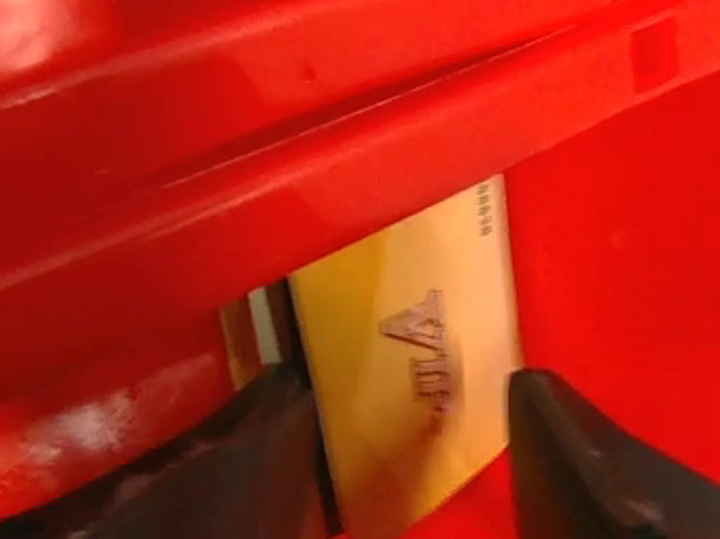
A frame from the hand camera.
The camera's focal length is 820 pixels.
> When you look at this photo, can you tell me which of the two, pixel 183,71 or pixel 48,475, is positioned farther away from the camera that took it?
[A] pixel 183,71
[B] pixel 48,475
B
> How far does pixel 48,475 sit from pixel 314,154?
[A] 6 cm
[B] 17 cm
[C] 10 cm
C
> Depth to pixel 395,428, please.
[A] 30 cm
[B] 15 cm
B
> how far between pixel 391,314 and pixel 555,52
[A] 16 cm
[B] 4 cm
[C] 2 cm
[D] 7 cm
D
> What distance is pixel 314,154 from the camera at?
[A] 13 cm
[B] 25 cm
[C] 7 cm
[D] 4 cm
C
